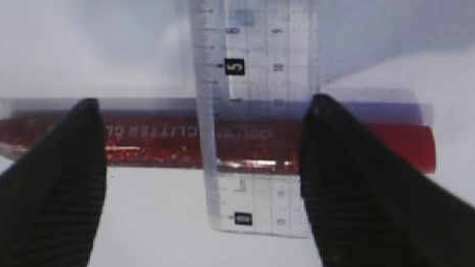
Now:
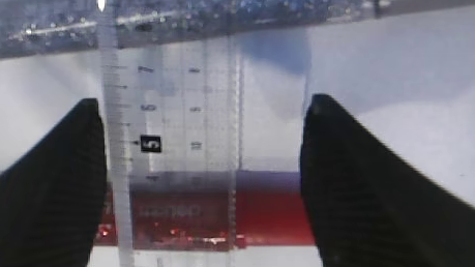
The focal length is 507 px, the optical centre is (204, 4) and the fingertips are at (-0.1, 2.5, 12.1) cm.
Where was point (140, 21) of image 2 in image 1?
out of view
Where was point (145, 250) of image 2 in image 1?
[229, 173]
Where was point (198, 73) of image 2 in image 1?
out of view
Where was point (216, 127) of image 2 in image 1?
[298, 49]
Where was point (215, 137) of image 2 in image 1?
[297, 58]
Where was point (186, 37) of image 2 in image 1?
out of view
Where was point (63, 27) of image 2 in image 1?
out of view
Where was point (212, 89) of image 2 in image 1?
[294, 11]
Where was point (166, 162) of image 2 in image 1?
[248, 85]
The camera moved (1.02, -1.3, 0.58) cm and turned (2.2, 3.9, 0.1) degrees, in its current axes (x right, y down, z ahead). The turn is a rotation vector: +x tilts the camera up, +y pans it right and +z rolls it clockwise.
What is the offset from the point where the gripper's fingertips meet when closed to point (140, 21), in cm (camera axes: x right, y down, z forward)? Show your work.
Match in image 1: out of view, so can't triangulate
Depth ≈ 11.0 cm
Right of the camera = (x - centre x) · depth / focal length = (140 - 204) · 11.0 / 507 = -1.4 cm
Down from the camera = (y - centre y) · depth / focal length = (21 - 4) · 11.0 / 507 = 0.4 cm
Offset = (right, down, depth) - fingertips = (-1.4, 0.4, 11.0) - (-0.1, 2.5, 12.1) = (-1.3, -2.1, -1.1) cm
Between the fingers? no
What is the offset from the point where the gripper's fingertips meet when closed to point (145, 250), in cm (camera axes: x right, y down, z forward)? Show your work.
Match in image 1: (229, 173)
Lens distortion: small
Corrected for the turn = (229, 173) rotated by (-2.2, -3.9, -0.1) degrees = (195, 195)
Shift in y = 195 - 250 = -55 px
Pixels from centre = 195 - 4 = 191 px
Depth = (focal length · move down - pixels from centre · move ahead) / shift = (507 · (-1.3) - 191 · 0.58) / (-55) = (-659.1 - 110.78) / (-55) = -769.88 / (-55) = 14.0 cm
Right of the camera = (x - centre x) · depth / focal length = (145 - 204) · 14.0 / 507 = -1.6 cm
Down from the camera = (y - centre y) · depth / focal length = (250 - 4) · 14.0 / 507 = 6.8 cm
Offset = (right, down, depth) - fingertips = (-1.6, 6.8, 14.0) - (-0.1, 2.5, 12.1) = (-1.5, 4.3, 1.9) cm
Between the fingers? no
